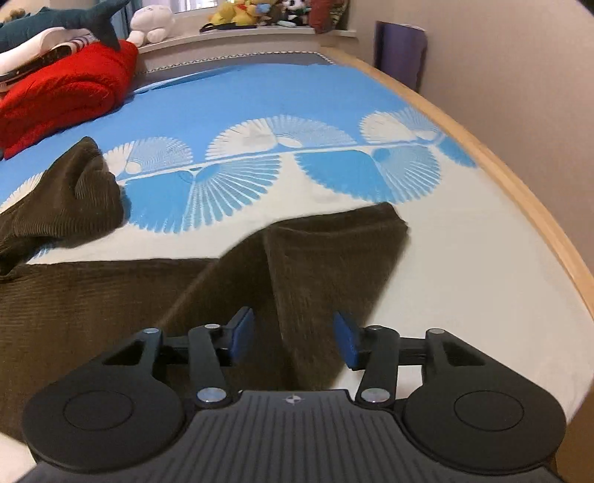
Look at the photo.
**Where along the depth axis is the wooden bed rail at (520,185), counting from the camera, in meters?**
0.364 m

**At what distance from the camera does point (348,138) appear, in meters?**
0.489 m

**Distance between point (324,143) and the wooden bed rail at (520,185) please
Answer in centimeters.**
37.5 cm

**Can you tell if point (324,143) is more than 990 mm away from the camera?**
no

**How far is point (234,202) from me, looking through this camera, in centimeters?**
37.0 cm

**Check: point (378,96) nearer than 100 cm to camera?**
yes

